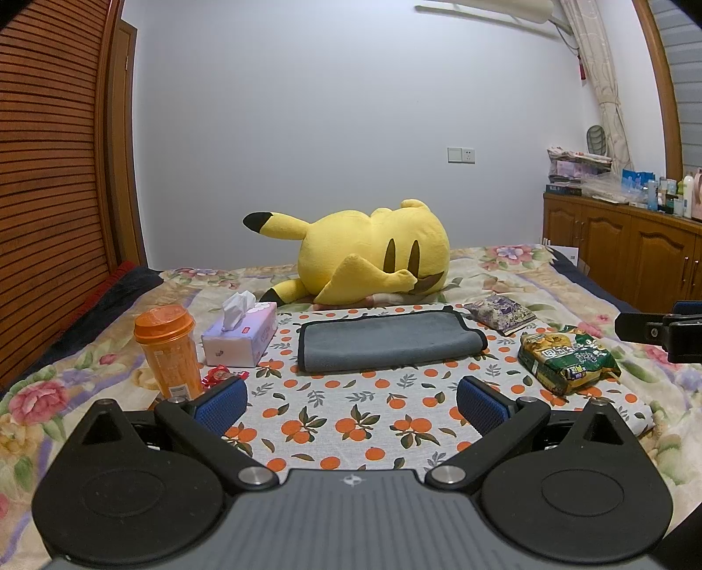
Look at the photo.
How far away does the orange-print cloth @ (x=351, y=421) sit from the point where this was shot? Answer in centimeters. about 37.9 centimetres
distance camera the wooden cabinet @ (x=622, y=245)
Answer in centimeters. about 113.8 centimetres
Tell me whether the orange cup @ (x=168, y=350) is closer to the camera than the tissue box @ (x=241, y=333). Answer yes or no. yes
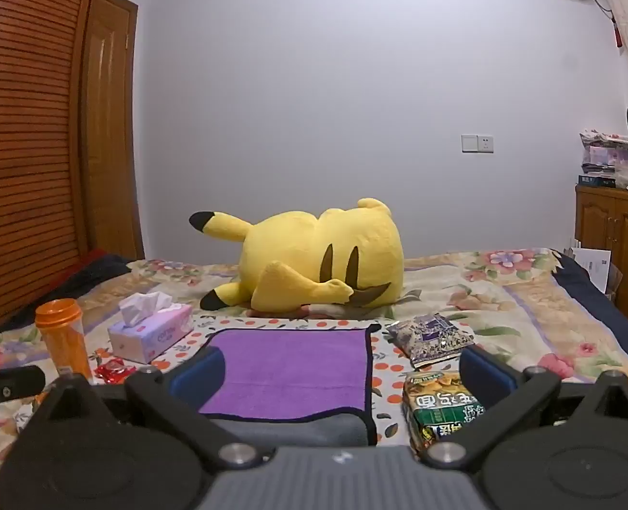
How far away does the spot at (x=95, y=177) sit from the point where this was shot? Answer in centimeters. about 166.1 centimetres
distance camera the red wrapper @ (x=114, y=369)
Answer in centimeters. about 49.9 centimetres
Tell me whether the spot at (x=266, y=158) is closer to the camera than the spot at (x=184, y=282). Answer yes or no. no
